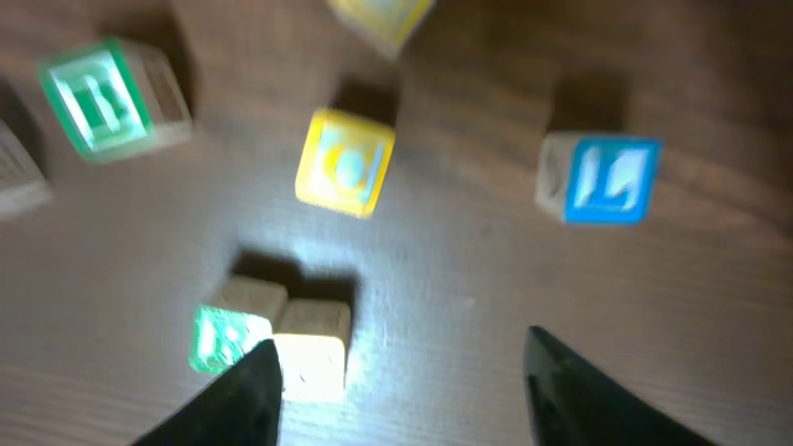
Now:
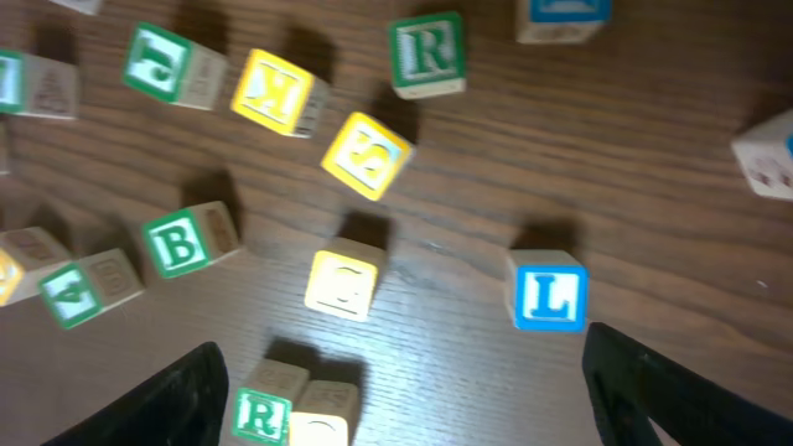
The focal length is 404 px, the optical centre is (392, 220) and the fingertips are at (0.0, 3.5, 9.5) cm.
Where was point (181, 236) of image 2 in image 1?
[105, 88]
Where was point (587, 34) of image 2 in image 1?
out of view
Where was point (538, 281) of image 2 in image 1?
[597, 161]
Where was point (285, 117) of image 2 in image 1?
out of view
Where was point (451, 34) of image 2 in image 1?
out of view
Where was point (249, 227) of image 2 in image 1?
[206, 96]
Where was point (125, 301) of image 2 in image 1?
[19, 197]
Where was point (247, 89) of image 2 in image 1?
out of view
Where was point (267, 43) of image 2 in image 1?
out of view
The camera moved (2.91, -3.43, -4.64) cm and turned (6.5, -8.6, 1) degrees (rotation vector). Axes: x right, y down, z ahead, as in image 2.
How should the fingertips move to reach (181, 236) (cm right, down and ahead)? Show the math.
Same point in image 1: (105, 88)
Lens distortion: small
With the camera's turn undone = (105, 88) rotated by (-6.5, 8.6, -1) degrees = (193, 150)
Shift in y = 150 - 236 = -86 px
Pixels from centre = 150 - 220 = -70 px
Depth = (focal length · move down - pixels from centre · move ahead) / shift = (404 · (-3.43) - (-70) · (-4.64)) / (-86) = (-1385.72 - 324.8) / (-86) = -1710.52 / (-86) = 19.9 cm
Right of the camera = (x - centre x) · depth / focal length = (181 - 392) · 19.9 / 404 = -10.4 cm
Down from the camera = (y - centre y) · depth / focal length = (236 - 220) · 19.9 / 404 = 0.8 cm
Offset = (right, down, depth) - fingertips = (-10.4, 0.8, 19.9) - (0.0, 3.5, 9.5) = (-10.4, -2.7, 10.4) cm
Between the fingers? no
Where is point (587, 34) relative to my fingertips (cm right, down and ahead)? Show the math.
Same point in image 1: out of view, so can't triangulate
Depth by eye ≈ 17.6 cm
Right of the camera = (x - centre x) · depth / focal length = (587 - 392) · 17.6 / 404 = 8.5 cm
Down from the camera = (y - centre y) · depth / focal length = (34 - 220) · 17.6 / 404 = -8.1 cm
Offset = (right, down, depth) - fingertips = (8.5, -8.1, 17.6) - (0.0, 3.5, 9.5) = (8.5, -11.6, 8.1) cm
Between the fingers? no
